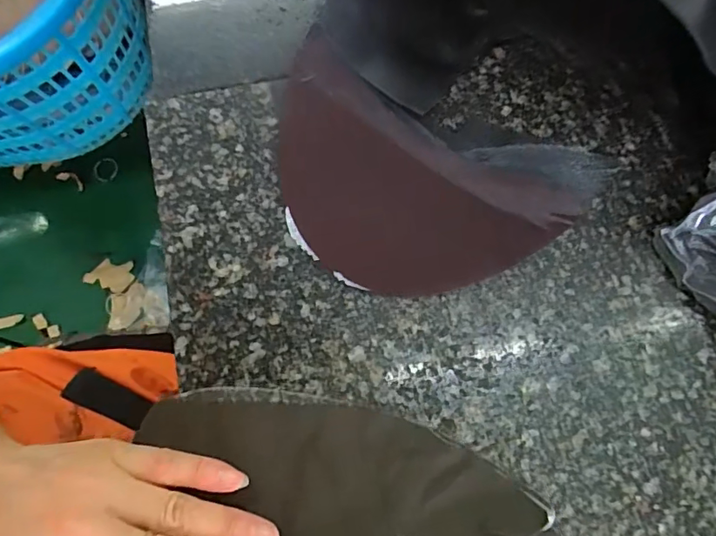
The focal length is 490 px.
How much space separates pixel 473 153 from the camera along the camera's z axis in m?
0.270

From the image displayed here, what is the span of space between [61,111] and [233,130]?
533 millimetres

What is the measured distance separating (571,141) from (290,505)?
0.240m

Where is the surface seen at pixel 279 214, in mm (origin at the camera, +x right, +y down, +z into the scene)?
(-43, -29, 267)

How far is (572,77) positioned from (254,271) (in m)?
0.211

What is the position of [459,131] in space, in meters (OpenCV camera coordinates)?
(0.057, -0.077, 0.274)

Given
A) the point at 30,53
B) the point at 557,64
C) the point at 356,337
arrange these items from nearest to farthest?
the point at 356,337 < the point at 557,64 < the point at 30,53

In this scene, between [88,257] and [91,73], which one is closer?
[91,73]

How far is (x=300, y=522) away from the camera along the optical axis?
0.740 feet

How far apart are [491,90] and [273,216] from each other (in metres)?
0.143

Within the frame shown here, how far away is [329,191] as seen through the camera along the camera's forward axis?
27.5 cm

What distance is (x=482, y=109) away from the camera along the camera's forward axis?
27.8 cm

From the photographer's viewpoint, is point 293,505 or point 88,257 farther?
point 88,257

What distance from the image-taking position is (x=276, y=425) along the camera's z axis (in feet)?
0.777

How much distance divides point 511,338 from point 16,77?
624 millimetres

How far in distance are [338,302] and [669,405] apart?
17.6 centimetres

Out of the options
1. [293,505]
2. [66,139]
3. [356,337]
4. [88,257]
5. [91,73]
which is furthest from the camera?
[88,257]

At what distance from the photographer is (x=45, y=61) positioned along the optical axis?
573mm

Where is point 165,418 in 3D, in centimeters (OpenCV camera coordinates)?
(-9.4, 7.4, 24.0)

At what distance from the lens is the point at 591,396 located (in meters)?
0.248

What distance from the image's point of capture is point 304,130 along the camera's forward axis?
27.4 centimetres

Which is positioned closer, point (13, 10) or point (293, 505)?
point (293, 505)

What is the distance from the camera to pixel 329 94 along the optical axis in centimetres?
27.4
